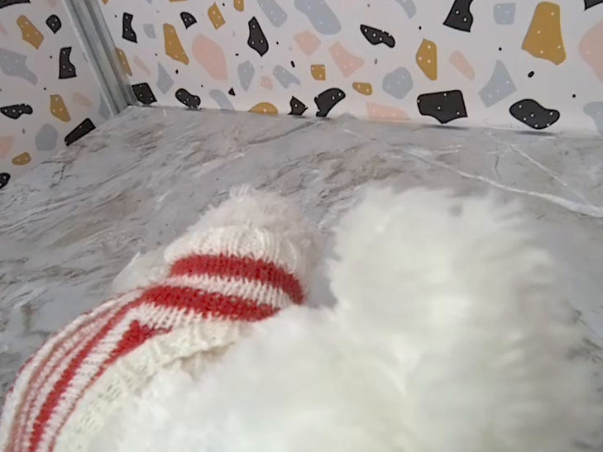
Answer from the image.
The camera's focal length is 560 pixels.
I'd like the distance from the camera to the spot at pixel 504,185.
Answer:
The spot at pixel 504,185 sits about 47.7cm away.
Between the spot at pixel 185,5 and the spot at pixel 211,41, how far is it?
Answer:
5.2cm
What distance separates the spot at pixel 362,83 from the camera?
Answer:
I'd say 67.1cm.
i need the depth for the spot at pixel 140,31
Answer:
Roughly 83.0cm.
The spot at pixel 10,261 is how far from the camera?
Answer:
It's about 57.2cm away.
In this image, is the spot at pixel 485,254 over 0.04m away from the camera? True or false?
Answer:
true
